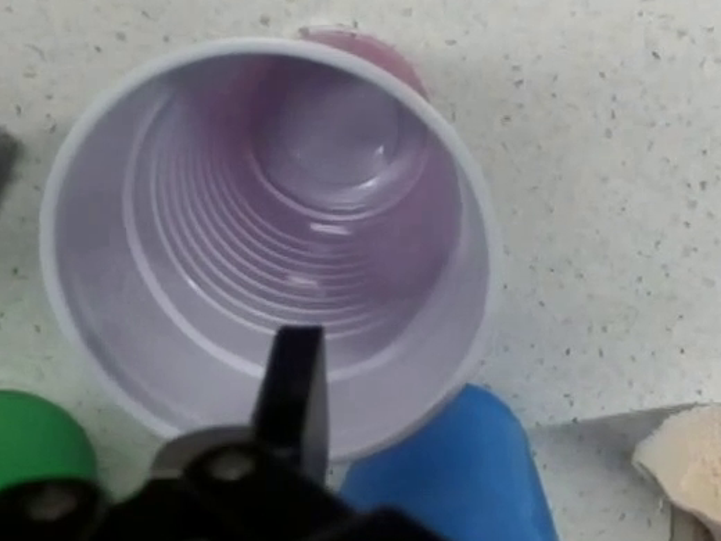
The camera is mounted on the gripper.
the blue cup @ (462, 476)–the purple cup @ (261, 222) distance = 9.3 cm
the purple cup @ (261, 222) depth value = 29.8 cm
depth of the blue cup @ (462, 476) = 27.0 cm
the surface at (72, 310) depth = 22.3 cm
